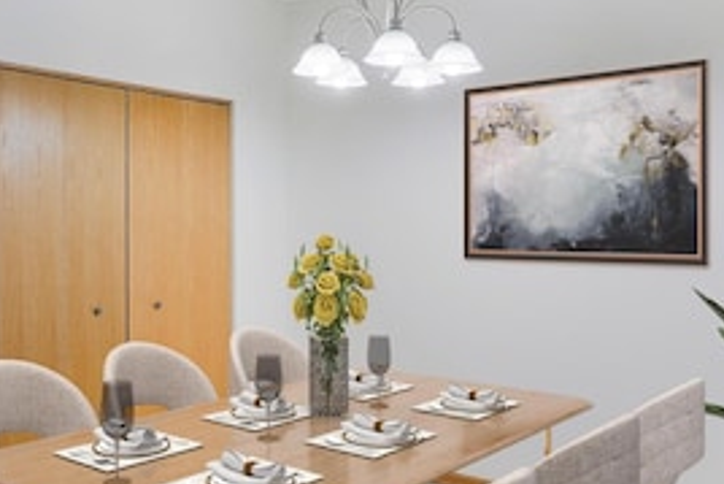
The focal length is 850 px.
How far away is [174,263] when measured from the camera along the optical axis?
4.32m

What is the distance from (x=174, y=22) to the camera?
4.23m

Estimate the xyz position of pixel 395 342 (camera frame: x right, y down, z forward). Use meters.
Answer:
(0.15, 0.51, 4.50)

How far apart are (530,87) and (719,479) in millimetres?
1826

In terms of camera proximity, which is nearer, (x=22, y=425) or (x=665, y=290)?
(x=22, y=425)

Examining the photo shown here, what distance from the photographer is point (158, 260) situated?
4.23 meters

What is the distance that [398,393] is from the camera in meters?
2.98

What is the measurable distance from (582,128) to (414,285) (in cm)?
112

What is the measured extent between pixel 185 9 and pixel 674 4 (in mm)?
2254

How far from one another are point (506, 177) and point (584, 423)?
1.17 meters

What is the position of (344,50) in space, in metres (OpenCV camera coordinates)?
(-0.12, -1.07, 4.77)

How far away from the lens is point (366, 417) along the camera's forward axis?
2513 mm

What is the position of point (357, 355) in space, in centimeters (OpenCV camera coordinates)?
(-5, 61, 464)

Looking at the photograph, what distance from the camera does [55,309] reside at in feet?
12.1

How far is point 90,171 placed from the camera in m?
3.84

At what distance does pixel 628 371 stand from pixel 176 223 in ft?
7.27

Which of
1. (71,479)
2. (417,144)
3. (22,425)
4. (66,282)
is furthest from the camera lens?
(417,144)

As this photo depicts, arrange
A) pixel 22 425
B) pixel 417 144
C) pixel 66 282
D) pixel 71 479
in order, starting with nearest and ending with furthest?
pixel 71 479 < pixel 22 425 < pixel 66 282 < pixel 417 144

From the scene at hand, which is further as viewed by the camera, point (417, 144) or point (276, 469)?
point (417, 144)

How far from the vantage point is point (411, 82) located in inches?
109

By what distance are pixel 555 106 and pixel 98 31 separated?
2.12m

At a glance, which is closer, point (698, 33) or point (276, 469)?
point (276, 469)

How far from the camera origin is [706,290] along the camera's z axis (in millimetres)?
3742
